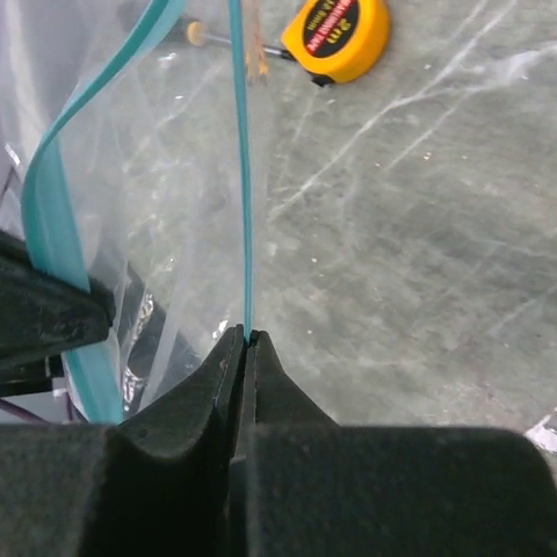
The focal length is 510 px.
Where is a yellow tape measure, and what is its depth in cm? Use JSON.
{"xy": [334, 37], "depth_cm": 28.8}
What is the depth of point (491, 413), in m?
0.24
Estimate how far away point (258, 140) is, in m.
0.35
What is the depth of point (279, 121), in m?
0.34
